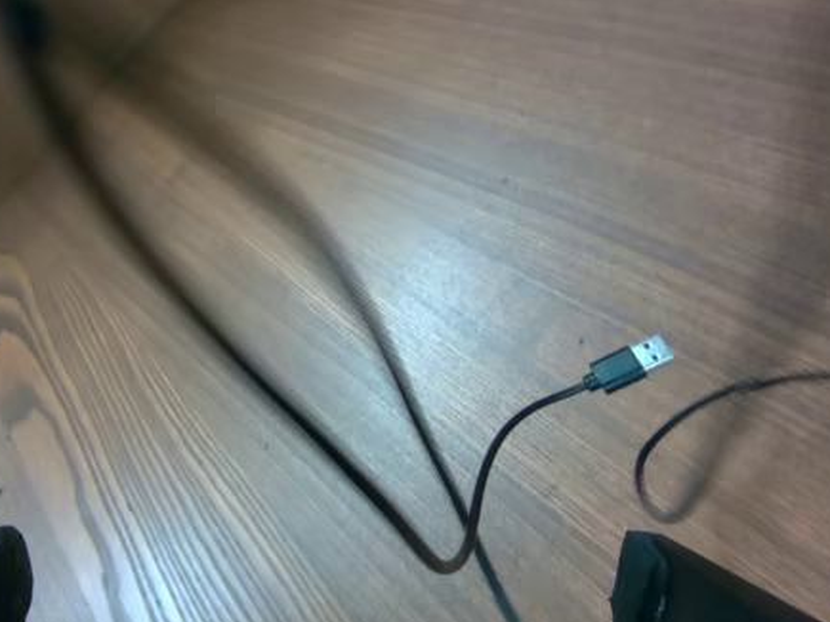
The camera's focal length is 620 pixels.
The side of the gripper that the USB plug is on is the right.
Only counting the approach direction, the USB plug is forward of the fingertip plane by 236 mm.
